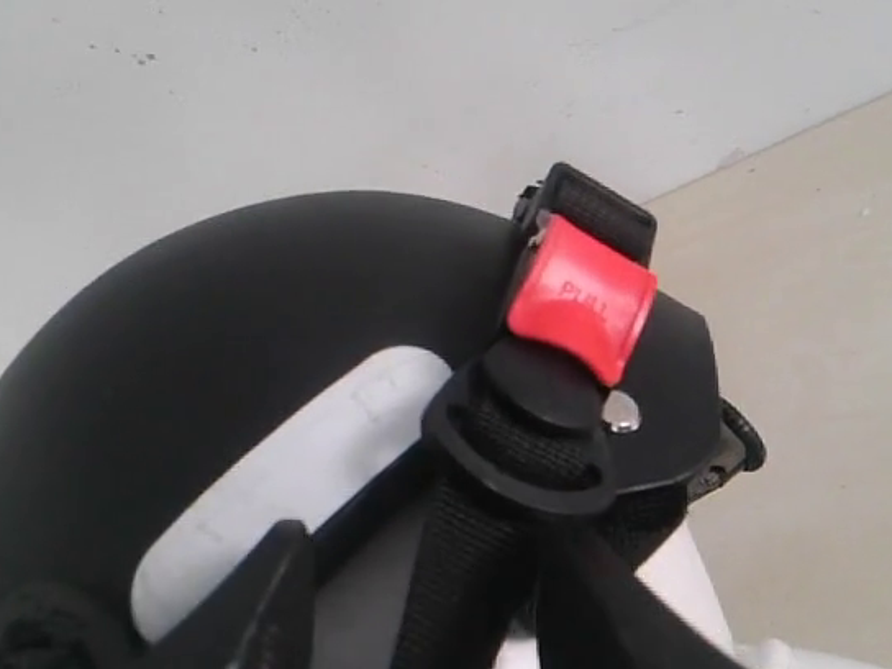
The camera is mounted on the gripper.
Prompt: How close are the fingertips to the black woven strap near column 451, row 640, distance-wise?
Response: 1.1 cm

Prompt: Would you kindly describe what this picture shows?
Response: A close-up shows a smooth black curved object with a white padded strip, black webbing straps and a red tab marked "PULL", set against a pale wall and a light beige surface.

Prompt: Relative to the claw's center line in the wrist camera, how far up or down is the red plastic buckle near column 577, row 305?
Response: 3.2 cm up

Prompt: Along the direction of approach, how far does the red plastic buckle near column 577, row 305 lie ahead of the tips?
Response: 3.2 cm

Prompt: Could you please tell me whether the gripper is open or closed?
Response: It appears to be open.

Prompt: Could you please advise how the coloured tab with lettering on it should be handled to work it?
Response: Grip it and pull.

